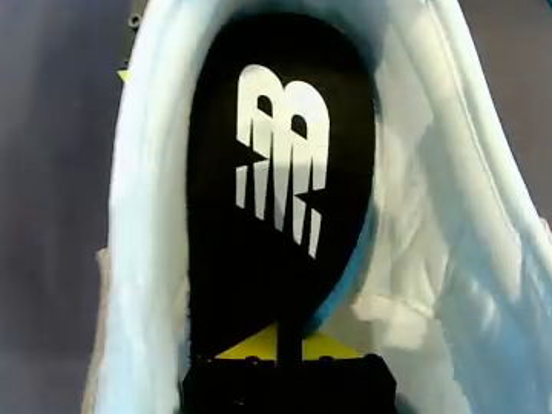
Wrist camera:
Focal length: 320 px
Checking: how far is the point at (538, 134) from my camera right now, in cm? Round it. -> Looks like 14 centimetres.
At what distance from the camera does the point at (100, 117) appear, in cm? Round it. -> It's about 15 centimetres away.
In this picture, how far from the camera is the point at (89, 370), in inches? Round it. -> Its depth is about 5 inches.
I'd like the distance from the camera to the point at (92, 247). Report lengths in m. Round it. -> Close to 0.14 metres.
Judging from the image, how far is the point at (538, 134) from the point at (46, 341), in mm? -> Roughly 304 millimetres in a straight line.
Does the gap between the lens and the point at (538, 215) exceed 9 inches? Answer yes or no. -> no
